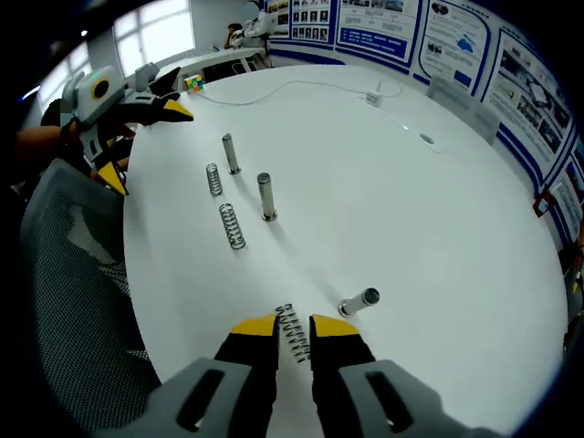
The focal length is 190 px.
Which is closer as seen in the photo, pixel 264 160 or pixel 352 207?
pixel 352 207

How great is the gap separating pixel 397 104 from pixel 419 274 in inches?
21.05

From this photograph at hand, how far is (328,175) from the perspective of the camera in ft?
0.80

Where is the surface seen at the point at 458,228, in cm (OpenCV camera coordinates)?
(23.8, 0.5, 20.6)

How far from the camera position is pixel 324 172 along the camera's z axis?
0.808ft

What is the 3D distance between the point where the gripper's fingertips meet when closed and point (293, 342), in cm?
3.9

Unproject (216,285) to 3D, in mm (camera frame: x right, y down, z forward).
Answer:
(-74, 56, 163)

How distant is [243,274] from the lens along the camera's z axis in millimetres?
171

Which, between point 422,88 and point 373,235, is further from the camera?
point 422,88

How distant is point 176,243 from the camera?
184 millimetres

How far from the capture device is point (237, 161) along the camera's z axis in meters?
0.26

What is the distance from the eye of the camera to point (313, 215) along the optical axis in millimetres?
208

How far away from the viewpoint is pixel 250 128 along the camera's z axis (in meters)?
0.31

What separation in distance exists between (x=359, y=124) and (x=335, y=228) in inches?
10.14

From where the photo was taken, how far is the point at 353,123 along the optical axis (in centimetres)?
33.1

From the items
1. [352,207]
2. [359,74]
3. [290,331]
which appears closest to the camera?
[290,331]

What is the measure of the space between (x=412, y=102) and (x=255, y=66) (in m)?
2.19

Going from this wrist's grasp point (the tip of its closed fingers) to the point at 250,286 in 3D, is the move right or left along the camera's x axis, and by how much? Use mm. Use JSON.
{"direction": "left", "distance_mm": 45}

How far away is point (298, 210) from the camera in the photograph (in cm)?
21.1

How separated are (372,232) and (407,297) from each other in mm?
80

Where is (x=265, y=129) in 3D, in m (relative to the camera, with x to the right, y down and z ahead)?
(-0.052, -0.169, 0.305)

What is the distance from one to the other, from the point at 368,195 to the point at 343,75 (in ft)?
2.25

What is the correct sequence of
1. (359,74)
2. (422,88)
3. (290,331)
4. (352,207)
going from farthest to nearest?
(422,88), (359,74), (352,207), (290,331)

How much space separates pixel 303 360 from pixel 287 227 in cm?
13.0

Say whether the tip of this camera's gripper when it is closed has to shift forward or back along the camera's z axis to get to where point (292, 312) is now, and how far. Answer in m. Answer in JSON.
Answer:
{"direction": "forward", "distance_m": 0.028}

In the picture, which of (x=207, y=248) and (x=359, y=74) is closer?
(x=207, y=248)

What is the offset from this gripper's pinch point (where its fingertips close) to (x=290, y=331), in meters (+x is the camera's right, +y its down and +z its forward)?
(-0.008, 0.028, 0.019)
